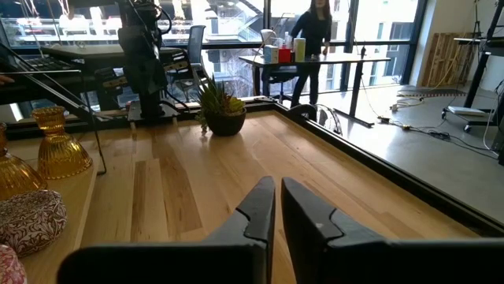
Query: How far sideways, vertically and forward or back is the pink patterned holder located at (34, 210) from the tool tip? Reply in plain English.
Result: Go 217 millimetres to the left, 85 millimetres down and 99 millimetres forward.
